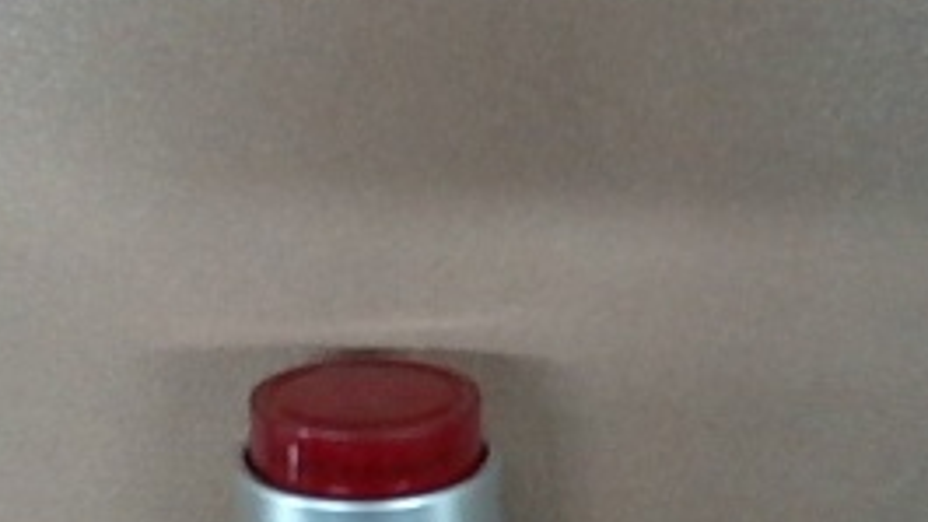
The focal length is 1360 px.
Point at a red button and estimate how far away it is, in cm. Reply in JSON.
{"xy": [344, 425], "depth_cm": 12.8}
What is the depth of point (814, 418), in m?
0.155
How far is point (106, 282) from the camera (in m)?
0.149
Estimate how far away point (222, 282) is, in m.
0.149
